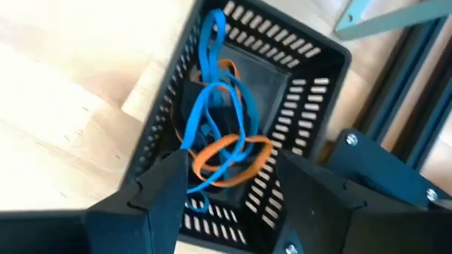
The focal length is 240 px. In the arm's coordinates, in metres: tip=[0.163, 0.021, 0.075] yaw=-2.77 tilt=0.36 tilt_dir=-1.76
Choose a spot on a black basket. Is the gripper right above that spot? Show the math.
Black basket: at (302, 68)
Going straight down, the gripper lands at: (216, 144)
Offset right in the image ≈ 0.079 m
Offset up in the image ≈ 0.055 m
Image right, in the arm's axes = (cos(yaw), sin(yaw)) = (cos(-2.77), sin(-2.77)) = (-0.932, -0.363)
Image up, in the arm's axes = (-sin(yaw), cos(yaw)) = (0.363, -0.932)
Move = offset right × image right + offset up × image up = 0.079 × (-0.932, -0.363) + 0.055 × (0.363, -0.932) = (-0.054, -0.080) m
New position = tip + move = (0.163, 0.021) + (-0.054, -0.080) = (0.109, -0.059) m
Length of the move = √((-0.054)² + (-0.080)²) = 0.097 m
Lined up (within 0.02 m)? 0.097 ≥ 0.02, so no
